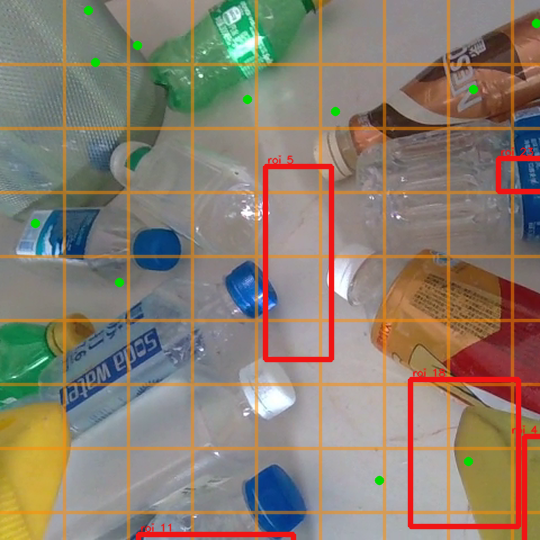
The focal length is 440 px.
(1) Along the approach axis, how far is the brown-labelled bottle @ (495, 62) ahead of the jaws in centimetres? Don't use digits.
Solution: Eighteen centimetres.
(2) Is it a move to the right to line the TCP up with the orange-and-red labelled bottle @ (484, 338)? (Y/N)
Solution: Y.
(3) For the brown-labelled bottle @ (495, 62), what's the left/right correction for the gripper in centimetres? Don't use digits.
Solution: Twelve centimetres right.
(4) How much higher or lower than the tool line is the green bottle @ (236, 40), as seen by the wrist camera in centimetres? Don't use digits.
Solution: Eight centimetres up.
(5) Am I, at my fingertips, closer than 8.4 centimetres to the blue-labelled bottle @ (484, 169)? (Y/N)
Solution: N.
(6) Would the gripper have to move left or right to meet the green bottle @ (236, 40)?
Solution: Left.
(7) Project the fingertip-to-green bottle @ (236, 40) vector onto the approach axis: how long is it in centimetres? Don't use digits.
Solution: Thirty-two centimetres.
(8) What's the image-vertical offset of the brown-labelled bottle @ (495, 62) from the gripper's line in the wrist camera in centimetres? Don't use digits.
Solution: Seven centimetres up.
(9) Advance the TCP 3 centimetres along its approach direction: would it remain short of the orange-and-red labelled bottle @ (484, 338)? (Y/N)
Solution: Y.
